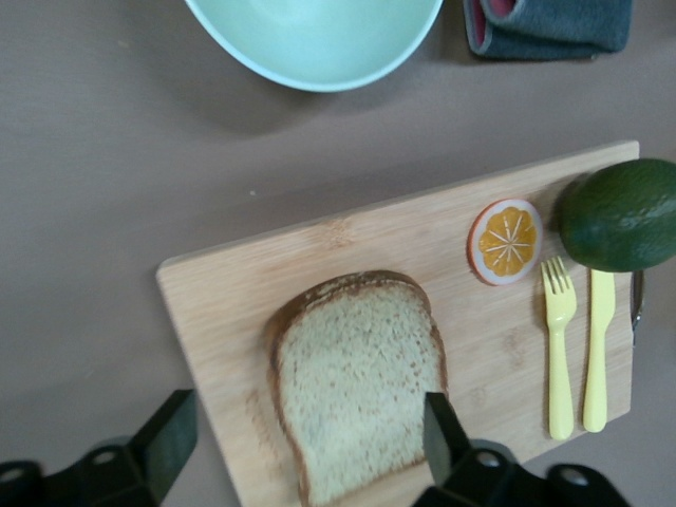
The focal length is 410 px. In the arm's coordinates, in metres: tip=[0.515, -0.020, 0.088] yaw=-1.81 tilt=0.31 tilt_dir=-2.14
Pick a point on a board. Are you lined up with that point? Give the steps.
Board: pixel (274, 276)
Spot straight below the gripper: (284, 339)
Error right in the image: about -0.002 m
Error up in the image: about 0.032 m
Image right, in the arm's axes = (cos(yaw), sin(yaw)) = (cos(-1.81), sin(-1.81)) = (-0.237, -0.972)
Image up, in the arm's axes = (-sin(yaw), cos(yaw)) = (0.972, -0.237)
Move = error right * image right + error up * image up = -0.002 * (-0.237, -0.972) + 0.032 * (0.972, -0.237) = (0.032, -0.006) m
New position = tip + move = (0.515, -0.020) + (0.032, -0.006) = (0.547, -0.026) m
Length of the move = sqrt(0.032^2 + (-0.006)^2) = 0.033 m
Lined up (within 0.02 m)? 0.033 >= 0.02, so no
